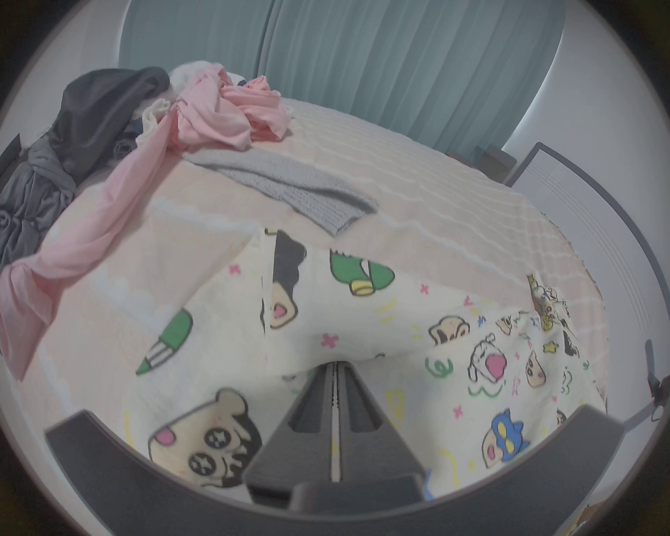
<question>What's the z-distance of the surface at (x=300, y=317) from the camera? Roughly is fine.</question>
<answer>9cm from the camera.</answer>
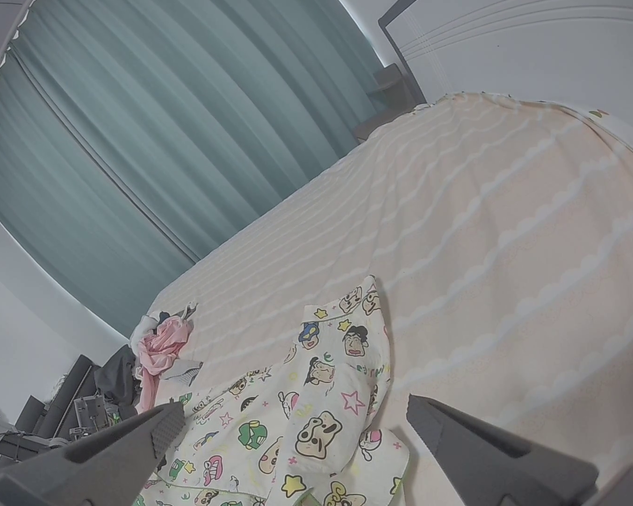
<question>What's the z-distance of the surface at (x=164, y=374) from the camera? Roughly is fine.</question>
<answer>57cm from the camera.</answer>
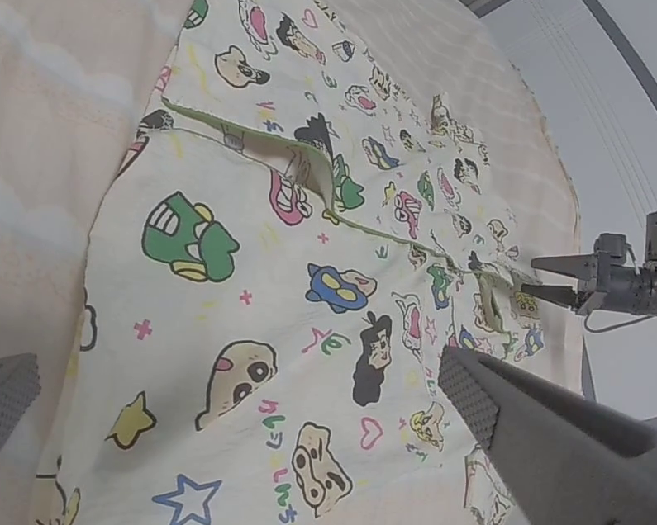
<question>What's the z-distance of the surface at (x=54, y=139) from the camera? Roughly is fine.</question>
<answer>15cm from the camera.</answer>
